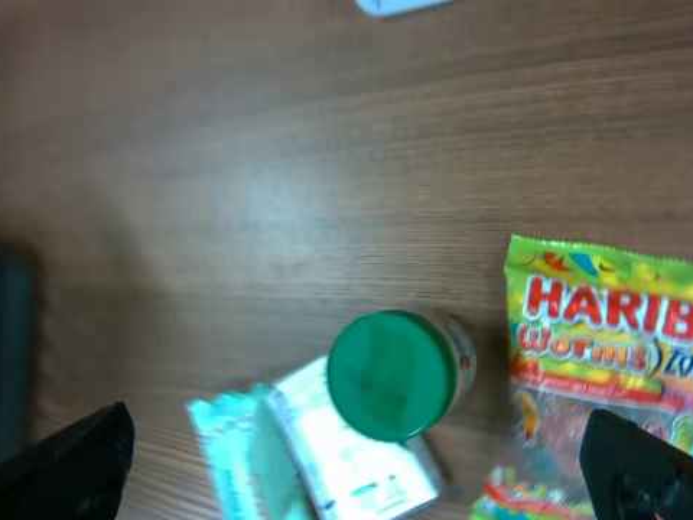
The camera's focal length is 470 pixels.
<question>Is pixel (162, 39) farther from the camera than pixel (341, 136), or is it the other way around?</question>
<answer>I'd go with pixel (162, 39).</answer>
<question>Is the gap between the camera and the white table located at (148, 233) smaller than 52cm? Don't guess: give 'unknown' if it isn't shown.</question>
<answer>unknown</answer>
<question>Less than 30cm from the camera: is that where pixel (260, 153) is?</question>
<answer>No.</answer>
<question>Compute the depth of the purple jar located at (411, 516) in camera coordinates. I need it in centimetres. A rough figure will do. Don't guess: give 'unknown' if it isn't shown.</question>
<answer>unknown</answer>
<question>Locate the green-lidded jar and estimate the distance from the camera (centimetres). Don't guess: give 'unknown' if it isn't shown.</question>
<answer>(390, 377), 24cm</answer>
